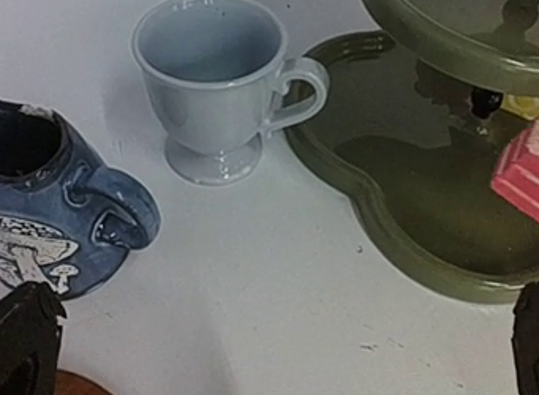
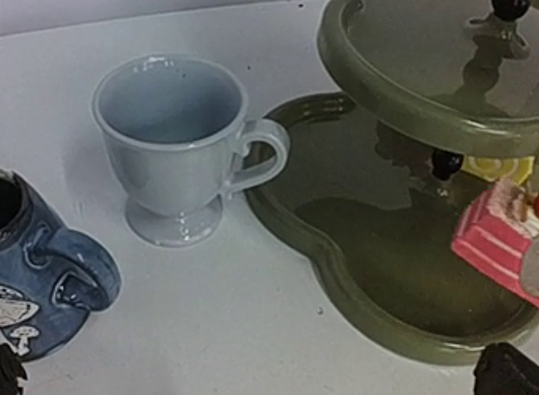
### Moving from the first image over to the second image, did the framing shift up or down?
Up

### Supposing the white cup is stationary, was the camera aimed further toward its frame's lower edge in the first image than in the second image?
Yes

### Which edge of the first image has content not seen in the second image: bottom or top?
Bottom

